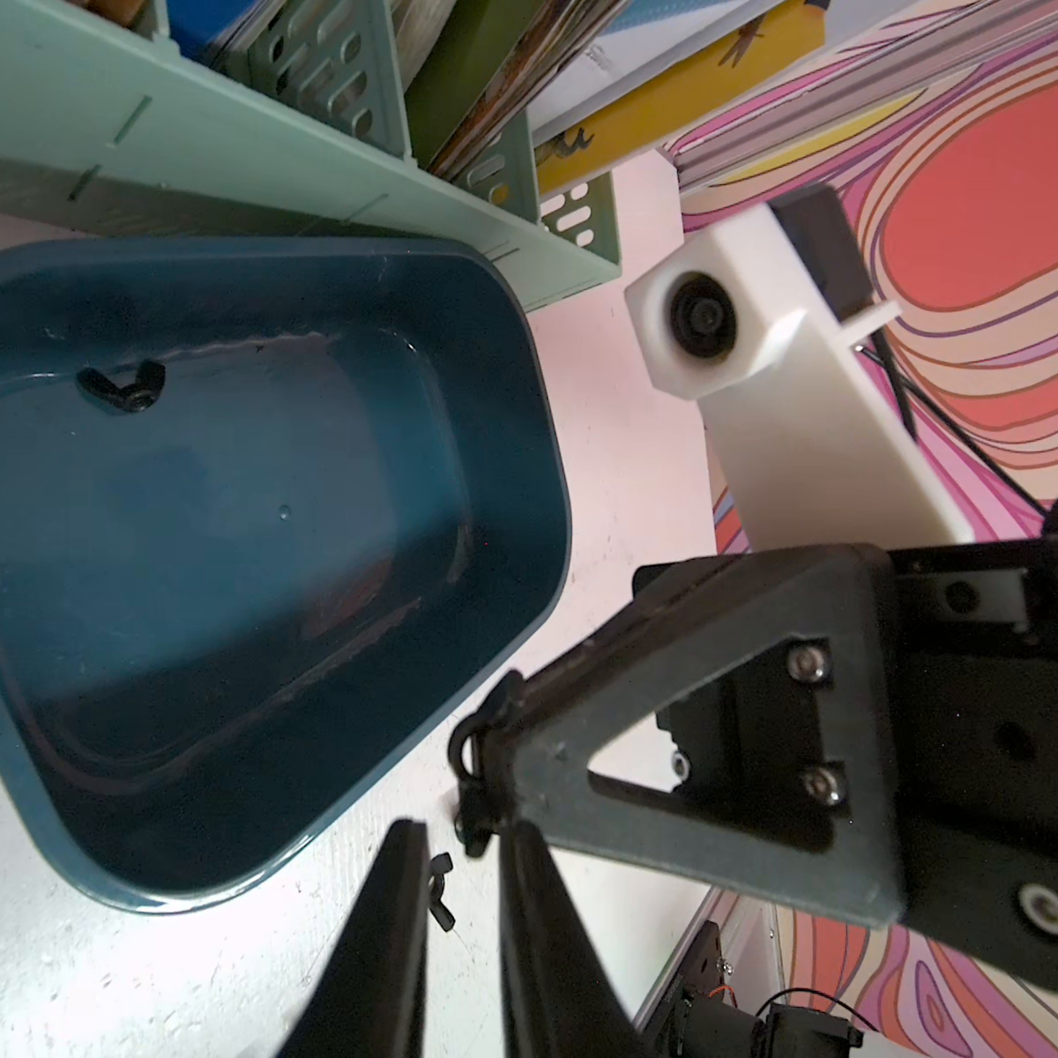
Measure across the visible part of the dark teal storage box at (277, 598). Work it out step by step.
Actual size ≈ 16.1 cm
Edge pixels: (136, 240), (356, 797)
Size in the image = √((356 - 136)² + (797 - 240)²) = 599 px
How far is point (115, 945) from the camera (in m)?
0.192
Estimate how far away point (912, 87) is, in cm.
56.8
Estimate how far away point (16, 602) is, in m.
0.176
